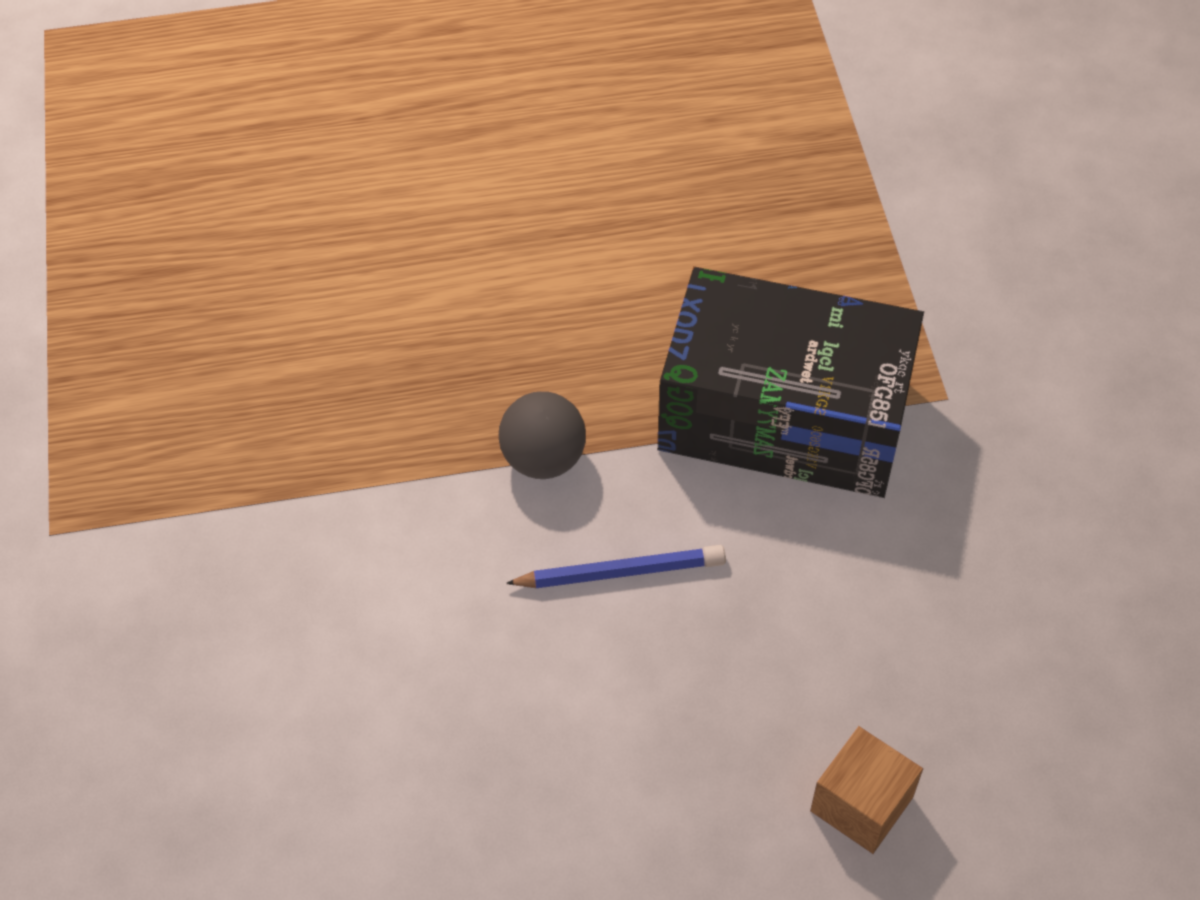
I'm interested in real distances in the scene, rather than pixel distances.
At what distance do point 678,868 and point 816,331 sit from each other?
0.26m

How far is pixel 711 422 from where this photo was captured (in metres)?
0.87

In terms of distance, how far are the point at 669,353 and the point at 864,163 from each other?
0.22m

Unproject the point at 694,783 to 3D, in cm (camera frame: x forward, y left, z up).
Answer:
(80.9, -4.2, -14.8)

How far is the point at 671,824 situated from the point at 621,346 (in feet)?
0.86

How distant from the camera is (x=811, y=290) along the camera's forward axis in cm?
88.2

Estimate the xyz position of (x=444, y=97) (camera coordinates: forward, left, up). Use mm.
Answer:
(1039, 89, 201)

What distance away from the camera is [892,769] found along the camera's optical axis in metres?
0.78

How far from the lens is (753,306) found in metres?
0.88

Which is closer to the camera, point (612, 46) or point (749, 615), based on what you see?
point (749, 615)

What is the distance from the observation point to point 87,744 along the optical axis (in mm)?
822

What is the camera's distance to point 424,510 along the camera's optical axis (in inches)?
34.96

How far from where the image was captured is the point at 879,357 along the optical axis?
86.0cm

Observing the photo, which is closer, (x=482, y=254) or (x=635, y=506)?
(x=635, y=506)

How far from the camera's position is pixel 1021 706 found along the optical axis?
2.716 ft

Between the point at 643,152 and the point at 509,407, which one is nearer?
the point at 509,407

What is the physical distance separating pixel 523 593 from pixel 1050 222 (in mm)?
361
